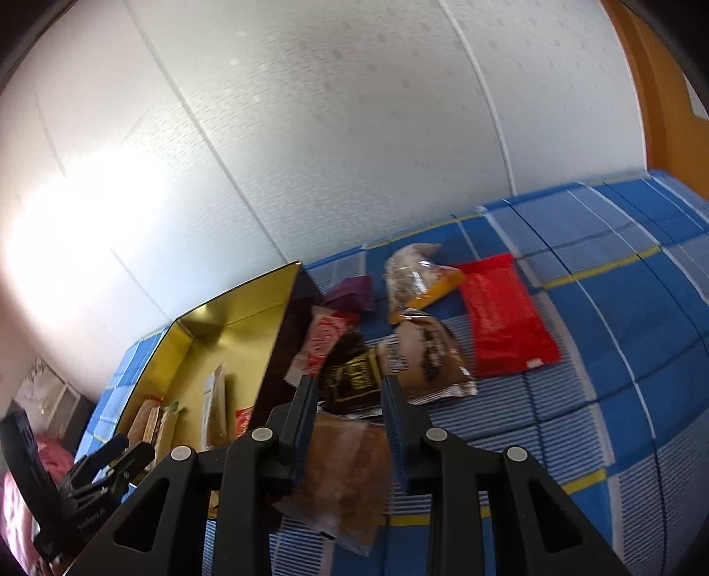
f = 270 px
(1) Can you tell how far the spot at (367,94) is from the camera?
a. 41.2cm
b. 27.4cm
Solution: b.
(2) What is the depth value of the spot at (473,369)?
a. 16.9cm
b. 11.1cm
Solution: a.
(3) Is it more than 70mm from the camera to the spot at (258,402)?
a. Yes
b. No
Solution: a.
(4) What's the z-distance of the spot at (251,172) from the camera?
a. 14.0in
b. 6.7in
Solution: a.
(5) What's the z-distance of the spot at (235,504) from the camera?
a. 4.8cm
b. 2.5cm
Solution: a.
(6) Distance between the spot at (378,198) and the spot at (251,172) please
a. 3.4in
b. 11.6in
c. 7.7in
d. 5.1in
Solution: c.
